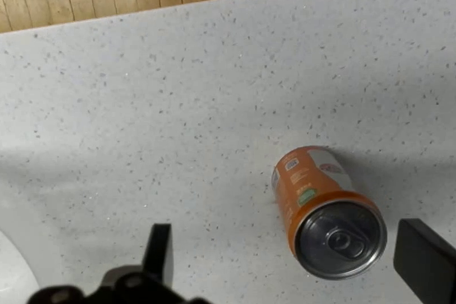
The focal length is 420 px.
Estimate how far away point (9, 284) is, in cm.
38.2
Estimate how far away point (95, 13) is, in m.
1.12
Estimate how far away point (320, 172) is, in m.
0.27
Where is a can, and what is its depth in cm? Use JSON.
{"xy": [330, 216], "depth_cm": 23.7}
